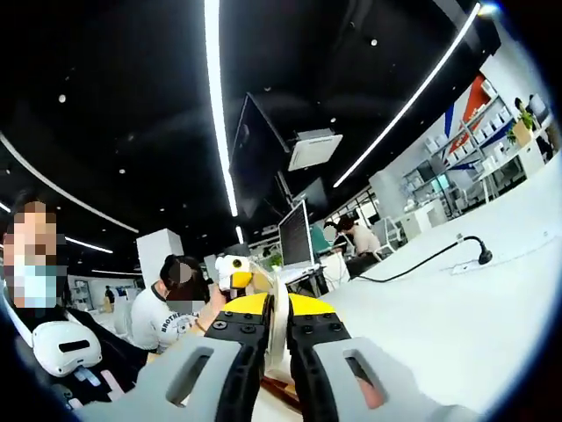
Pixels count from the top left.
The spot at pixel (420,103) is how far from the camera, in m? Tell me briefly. Looks like 2.88 m.
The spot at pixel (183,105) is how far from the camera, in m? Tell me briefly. Looks like 1.97 m.
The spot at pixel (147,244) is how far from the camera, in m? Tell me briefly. Looks like 4.16 m.
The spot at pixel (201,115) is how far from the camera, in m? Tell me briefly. Looks like 2.27 m.
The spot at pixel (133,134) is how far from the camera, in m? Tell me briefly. Looks like 1.97 m.
